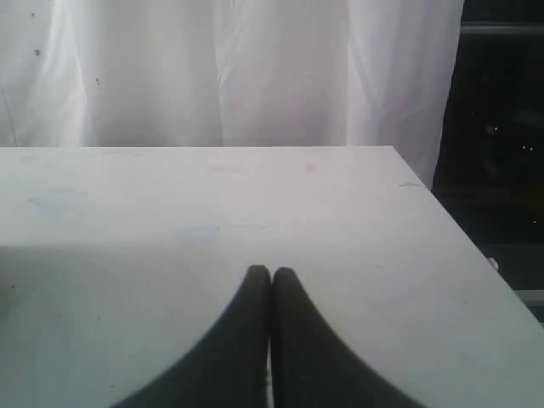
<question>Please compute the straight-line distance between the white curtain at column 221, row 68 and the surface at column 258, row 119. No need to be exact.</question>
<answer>That's roughly 11 cm.</answer>
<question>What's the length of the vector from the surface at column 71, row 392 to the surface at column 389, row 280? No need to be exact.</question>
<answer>I'd say 29 cm.</answer>
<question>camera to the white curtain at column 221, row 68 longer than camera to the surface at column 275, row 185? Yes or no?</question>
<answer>yes</answer>
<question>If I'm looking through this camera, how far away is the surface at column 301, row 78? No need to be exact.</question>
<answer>It's about 73 cm away.</answer>
